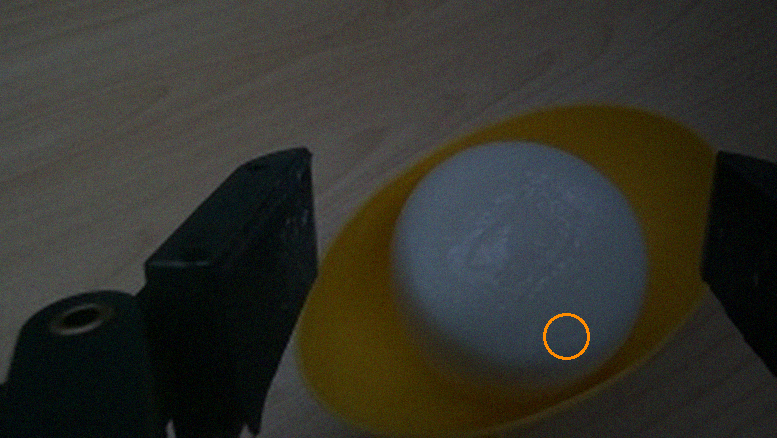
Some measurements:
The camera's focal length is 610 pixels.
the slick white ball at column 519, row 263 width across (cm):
6.1
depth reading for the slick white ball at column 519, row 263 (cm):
14.4
